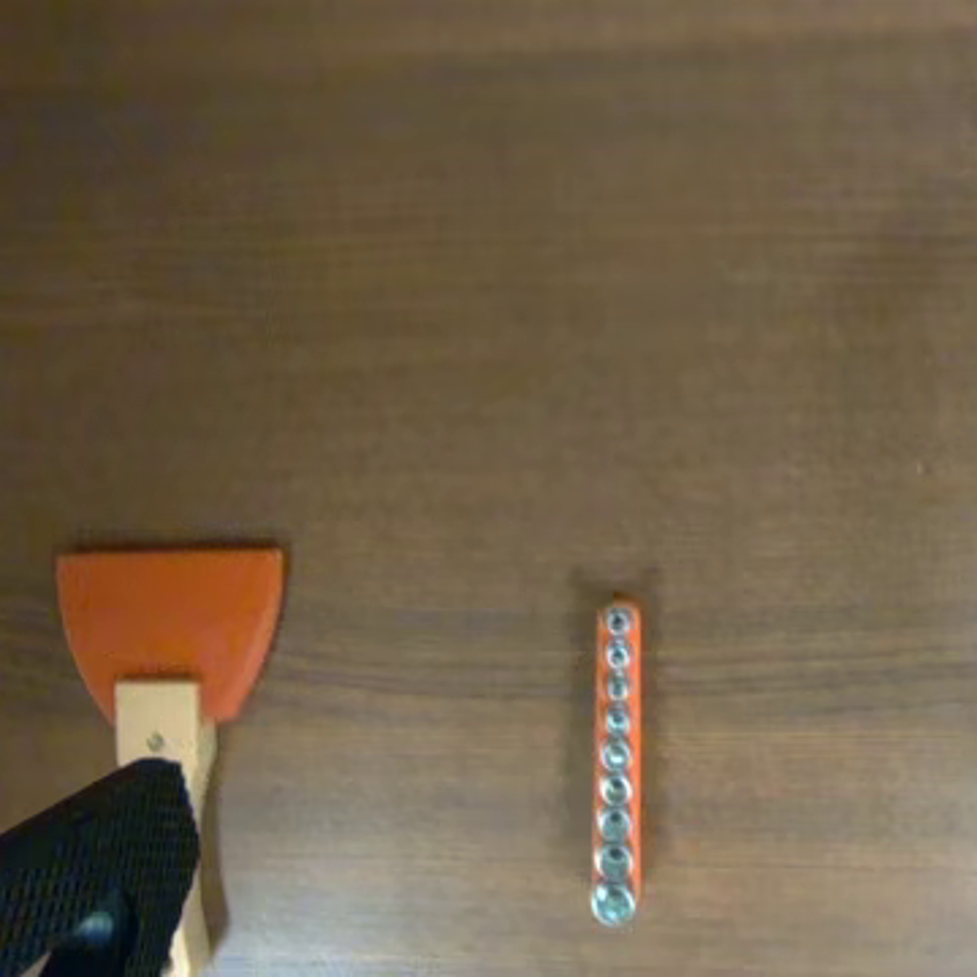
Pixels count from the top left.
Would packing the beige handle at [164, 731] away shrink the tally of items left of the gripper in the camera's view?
yes
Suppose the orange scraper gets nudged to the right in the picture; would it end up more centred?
yes
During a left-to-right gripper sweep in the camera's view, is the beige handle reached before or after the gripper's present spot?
before
